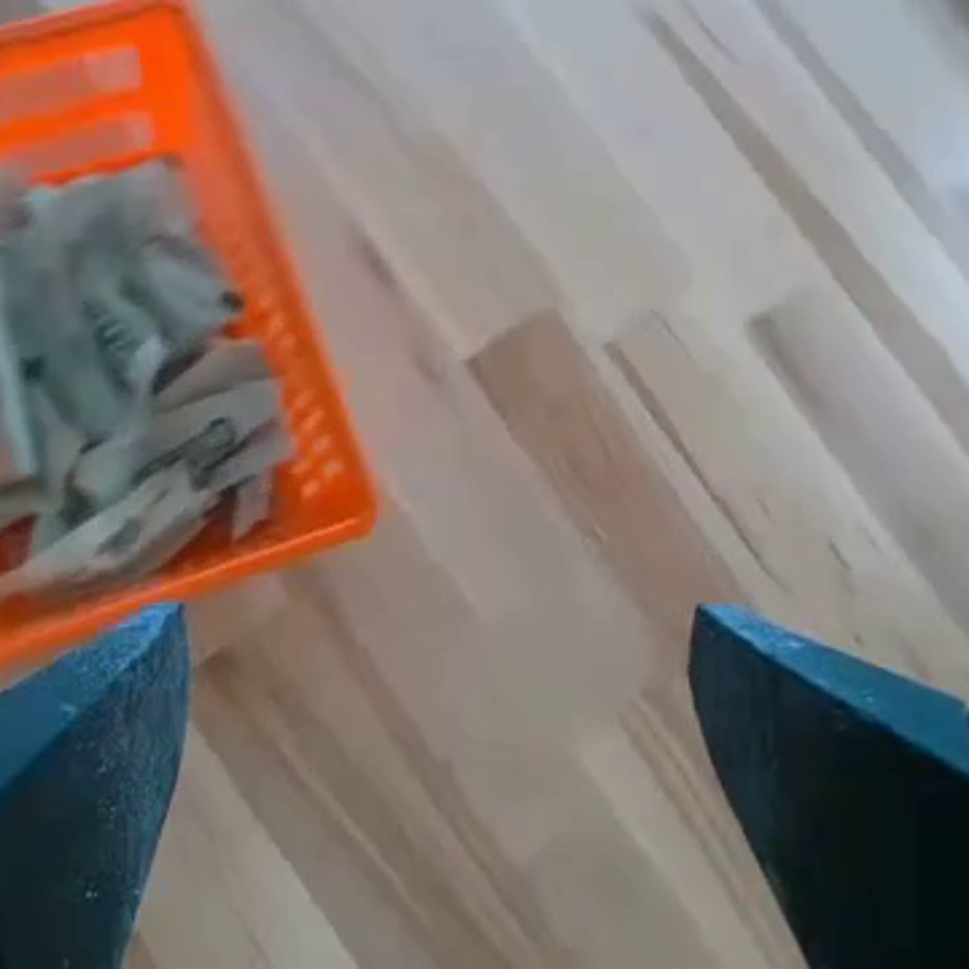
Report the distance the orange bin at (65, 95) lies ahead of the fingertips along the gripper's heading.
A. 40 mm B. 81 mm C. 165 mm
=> C
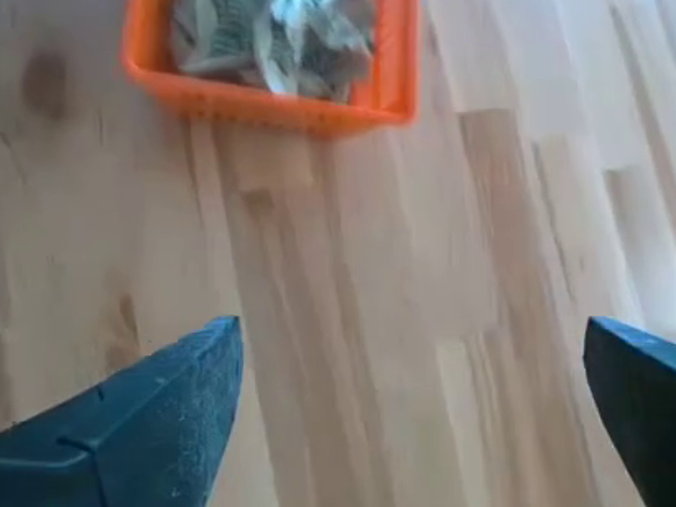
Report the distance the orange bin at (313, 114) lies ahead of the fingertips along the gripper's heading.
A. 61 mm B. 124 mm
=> B
